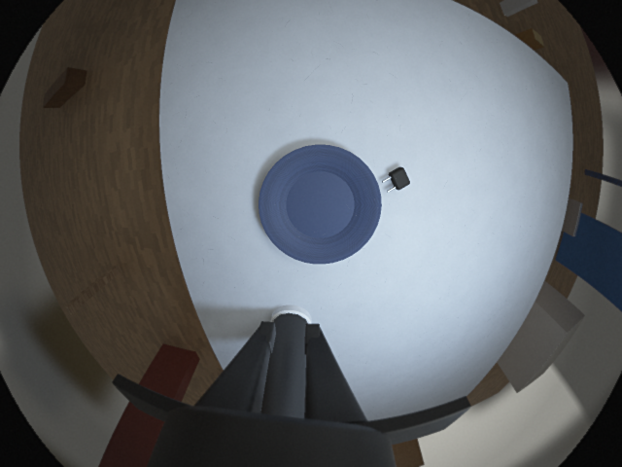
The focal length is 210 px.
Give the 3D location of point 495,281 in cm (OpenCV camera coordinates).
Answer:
(51.5, 13.4, 42.2)

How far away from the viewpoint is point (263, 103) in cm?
29.2

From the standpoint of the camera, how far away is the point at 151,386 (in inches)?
41.71

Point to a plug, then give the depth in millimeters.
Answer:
(397, 179), 319 millimeters

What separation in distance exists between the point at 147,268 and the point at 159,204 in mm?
542

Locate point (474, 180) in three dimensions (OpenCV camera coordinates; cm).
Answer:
(33.3, -10.8, 33.0)

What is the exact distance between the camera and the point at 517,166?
0.311 meters

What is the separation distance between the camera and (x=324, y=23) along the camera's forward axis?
0.772ft

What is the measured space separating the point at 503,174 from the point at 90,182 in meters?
2.273

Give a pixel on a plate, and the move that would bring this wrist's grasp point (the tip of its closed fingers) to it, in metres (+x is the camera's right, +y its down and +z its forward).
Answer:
[320, 204], offset (0.026, -0.097, 0.248)

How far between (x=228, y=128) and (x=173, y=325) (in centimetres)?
180.2

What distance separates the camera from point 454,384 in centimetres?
63.4

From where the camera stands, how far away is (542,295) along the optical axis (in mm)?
888

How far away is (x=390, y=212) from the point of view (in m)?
0.357

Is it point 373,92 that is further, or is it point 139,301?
point 139,301

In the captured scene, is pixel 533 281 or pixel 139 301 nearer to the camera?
pixel 533 281

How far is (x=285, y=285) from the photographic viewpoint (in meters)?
0.411

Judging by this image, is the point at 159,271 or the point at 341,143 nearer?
the point at 341,143

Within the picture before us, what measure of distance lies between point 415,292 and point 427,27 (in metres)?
0.563
